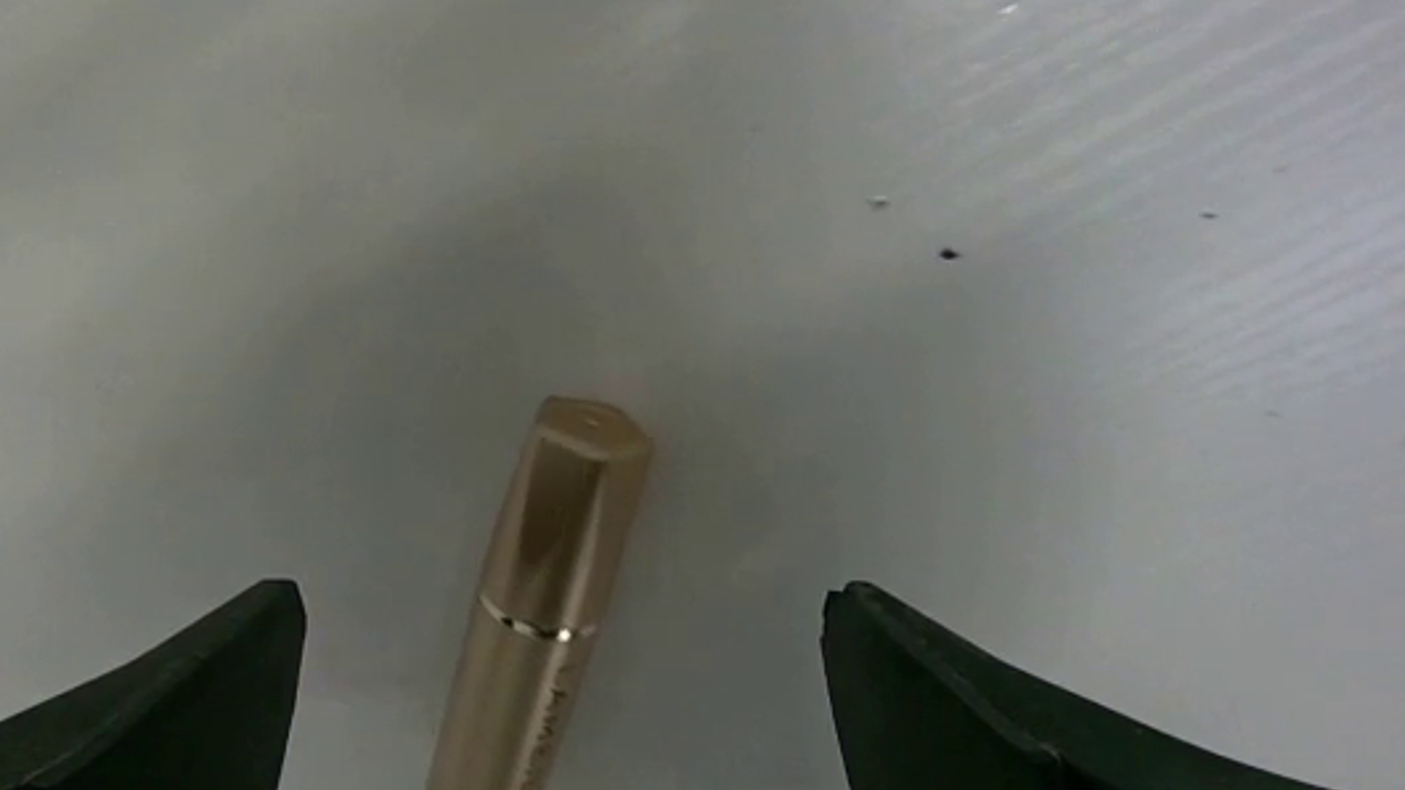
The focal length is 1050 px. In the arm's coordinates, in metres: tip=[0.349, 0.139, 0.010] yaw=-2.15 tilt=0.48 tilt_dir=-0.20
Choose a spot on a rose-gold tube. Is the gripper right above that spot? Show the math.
Rose-gold tube: at (552, 558)
Spot straight below the gripper: (575, 565)
Gap right in the picture ≈ -0.003 m
Gap up in the picture ≈ 0.001 m
Picture right, in the arm's axes = (cos(yaw), sin(yaw)) = (cos(-2.15), sin(-2.15)) = (-0.547, -0.837)
Picture up, in the arm's axes = (-sin(yaw), cos(yaw)) = (0.837, -0.547)
Move = gap right × picture right + gap up × picture up = -0.003 × (-0.547, -0.837) + 0.001 × (0.837, -0.547) = (0.002, 0.002) m
New position = tip + move = (0.349, 0.139) + (0.002, 0.002) = (0.351, 0.141) m
Length of the move = √(0.002² + 0.002²) = 0.003 m
Lined up (within 0.02 m)? 0.003 < 0.02, so yes
